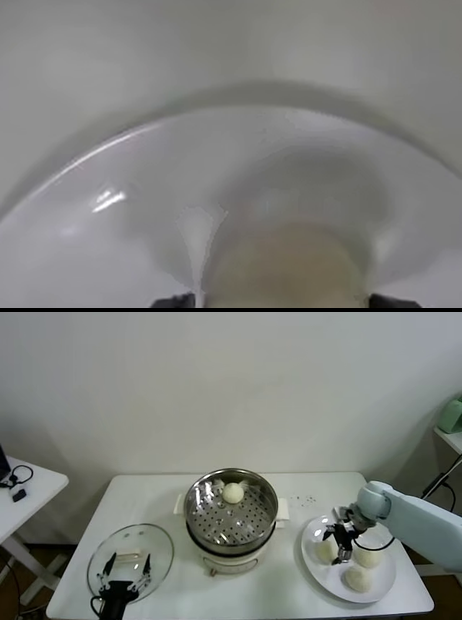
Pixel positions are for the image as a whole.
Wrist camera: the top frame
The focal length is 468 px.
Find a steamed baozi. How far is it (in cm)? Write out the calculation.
Position in the image: (282, 285)
Endpoints: (206, 284), (365, 284)
Apparent size = 365 - 206 = 159 px
Physical size: about 8.1 cm
Depth = focal length * physical size / apparent size = 468 * 8.1 / 159 = 23.8 cm
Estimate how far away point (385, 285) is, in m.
0.24
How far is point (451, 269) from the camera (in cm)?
24.0
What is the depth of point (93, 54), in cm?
26.4
